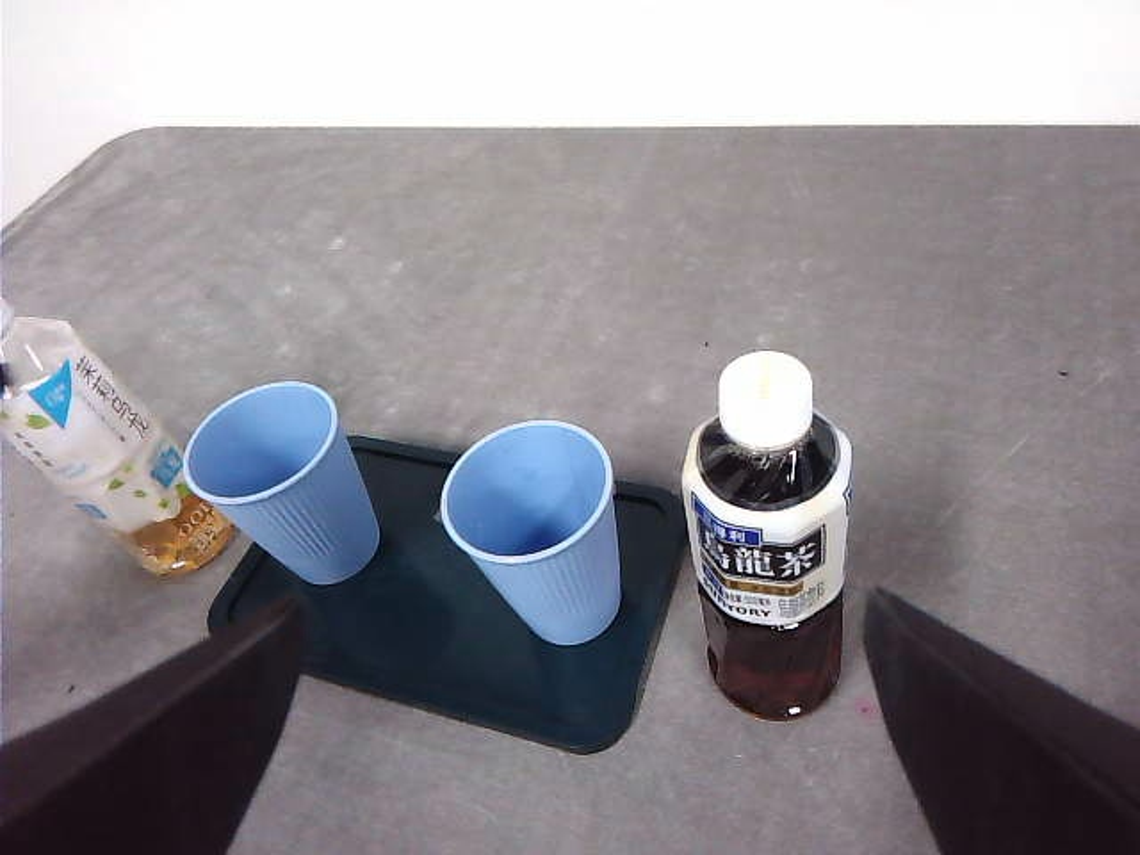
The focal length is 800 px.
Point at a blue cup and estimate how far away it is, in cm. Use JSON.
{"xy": [271, 462], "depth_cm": 46.7}
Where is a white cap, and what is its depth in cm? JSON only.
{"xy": [766, 383], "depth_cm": 26.4}
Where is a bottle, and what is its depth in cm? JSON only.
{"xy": [766, 480], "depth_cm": 27.3}
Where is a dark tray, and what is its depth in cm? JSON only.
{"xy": [417, 631], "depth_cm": 45.1}
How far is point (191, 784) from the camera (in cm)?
9.3
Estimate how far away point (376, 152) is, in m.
0.813
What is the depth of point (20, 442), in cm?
41.2
